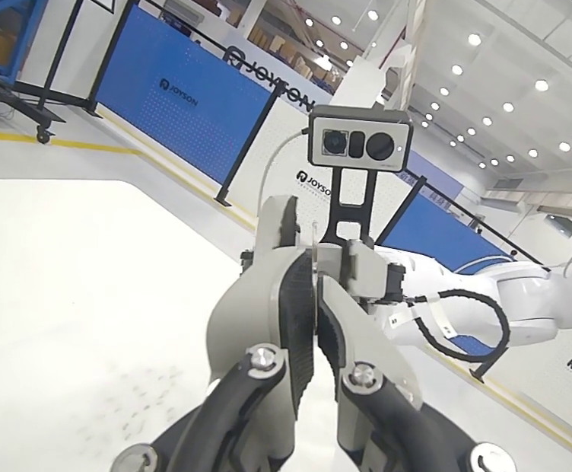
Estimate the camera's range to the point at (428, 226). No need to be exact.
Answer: 296 centimetres
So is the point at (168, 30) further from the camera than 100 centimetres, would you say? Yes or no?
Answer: yes
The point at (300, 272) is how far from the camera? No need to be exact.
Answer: 12 centimetres
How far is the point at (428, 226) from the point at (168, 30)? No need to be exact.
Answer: 270 centimetres
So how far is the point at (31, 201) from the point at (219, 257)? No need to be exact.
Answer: 31 centimetres
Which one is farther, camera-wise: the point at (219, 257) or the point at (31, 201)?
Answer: the point at (219, 257)
